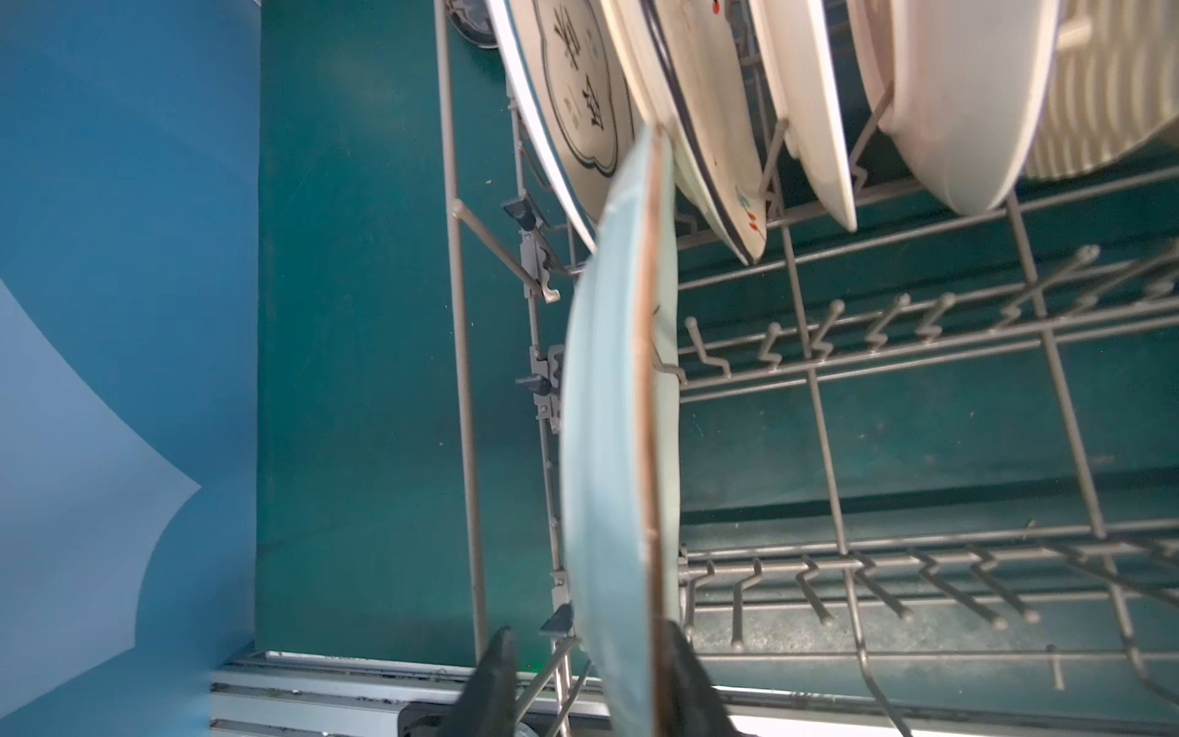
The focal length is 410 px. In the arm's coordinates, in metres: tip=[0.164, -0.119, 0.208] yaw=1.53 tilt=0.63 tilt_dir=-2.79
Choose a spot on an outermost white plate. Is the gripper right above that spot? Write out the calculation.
Outermost white plate: at (812, 93)
Where the gripper would land: (577, 650)
Offset right in the image ≈ 0.072 m
Offset up in the image ≈ 0.161 m
Image right, in the arm's axes = (cos(yaw), sin(yaw)) = (cos(1.53), sin(1.53)) = (0.041, 0.999)
Image up, in the arm's axes = (-sin(yaw), cos(yaw)) = (-0.999, 0.041)
Move = offset right × image right + offset up × image up = 0.072 × (0.041, 0.999) + 0.161 × (-0.999, 0.041) = (-0.158, 0.079) m
Target = tip + move = (0.164, -0.119) + (-0.158, 0.079) = (0.006, -0.040) m
Length of the move = √((-0.158)² + 0.079²) = 0.177 m
Lined up (within 0.02 m)? 0.177 ≥ 0.02, so no
